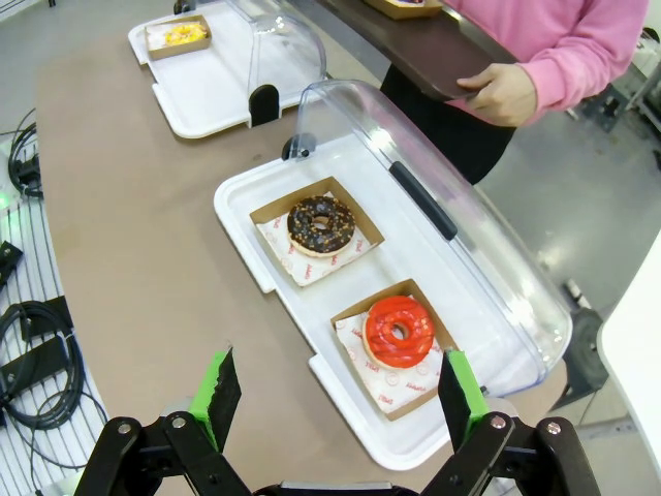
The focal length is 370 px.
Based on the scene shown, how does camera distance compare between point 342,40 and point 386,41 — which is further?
point 342,40

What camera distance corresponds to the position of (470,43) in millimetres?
556

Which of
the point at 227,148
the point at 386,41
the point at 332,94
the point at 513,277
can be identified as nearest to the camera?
the point at 513,277

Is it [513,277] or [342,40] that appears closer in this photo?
[513,277]

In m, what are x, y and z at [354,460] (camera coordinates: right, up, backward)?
(0.029, -0.245, -0.403)

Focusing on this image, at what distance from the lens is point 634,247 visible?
77.51 inches

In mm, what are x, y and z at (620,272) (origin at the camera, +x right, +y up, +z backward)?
(1798, -100, -1834)

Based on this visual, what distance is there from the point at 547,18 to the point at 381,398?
669 mm

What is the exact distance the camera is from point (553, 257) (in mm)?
1766

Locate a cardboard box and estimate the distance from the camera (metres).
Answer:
(389, 391), 0.437 metres

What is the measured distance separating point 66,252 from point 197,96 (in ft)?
1.199

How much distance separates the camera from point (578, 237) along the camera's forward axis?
1.883 m

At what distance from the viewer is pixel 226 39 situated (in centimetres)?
72.6

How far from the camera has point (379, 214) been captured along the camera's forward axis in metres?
0.565

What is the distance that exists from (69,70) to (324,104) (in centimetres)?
66.3

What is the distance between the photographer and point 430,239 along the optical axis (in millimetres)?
560

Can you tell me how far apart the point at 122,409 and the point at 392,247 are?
43.1 centimetres

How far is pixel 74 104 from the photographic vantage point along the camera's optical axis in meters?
0.584
